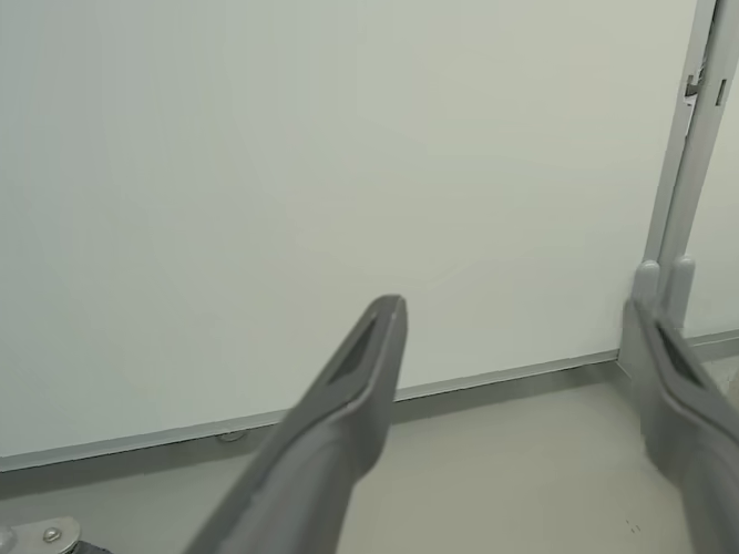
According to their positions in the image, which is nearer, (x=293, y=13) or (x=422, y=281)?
(x=293, y=13)

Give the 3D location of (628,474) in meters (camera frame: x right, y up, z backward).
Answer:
(0.347, -0.270, -0.677)

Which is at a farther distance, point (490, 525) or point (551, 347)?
point (551, 347)

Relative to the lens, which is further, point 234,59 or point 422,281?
point 422,281

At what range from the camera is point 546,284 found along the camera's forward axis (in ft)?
2.35

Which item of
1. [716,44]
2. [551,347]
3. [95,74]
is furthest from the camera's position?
[551,347]

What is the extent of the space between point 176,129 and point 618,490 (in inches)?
25.87

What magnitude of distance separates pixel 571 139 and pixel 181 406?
1.839ft

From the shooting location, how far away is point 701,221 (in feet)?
2.36

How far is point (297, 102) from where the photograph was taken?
56.3cm

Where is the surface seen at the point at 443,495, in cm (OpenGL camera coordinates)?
(9.3, -27.6, -67.7)

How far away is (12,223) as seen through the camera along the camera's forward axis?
0.57 m

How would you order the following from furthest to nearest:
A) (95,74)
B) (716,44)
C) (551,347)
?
(551,347), (716,44), (95,74)

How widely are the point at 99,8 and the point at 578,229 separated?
1.808 ft

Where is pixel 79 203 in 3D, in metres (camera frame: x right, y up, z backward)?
(-0.263, 0.068, -0.573)

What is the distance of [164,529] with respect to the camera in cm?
67.6

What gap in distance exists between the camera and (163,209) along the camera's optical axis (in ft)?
1.93

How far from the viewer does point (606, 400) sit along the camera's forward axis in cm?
80.7

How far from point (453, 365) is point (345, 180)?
30.1 centimetres

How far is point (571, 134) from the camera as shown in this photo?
2.053 feet

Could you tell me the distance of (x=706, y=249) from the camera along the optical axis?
744 millimetres

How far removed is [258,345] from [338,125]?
0.886 feet

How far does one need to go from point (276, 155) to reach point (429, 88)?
17.1cm
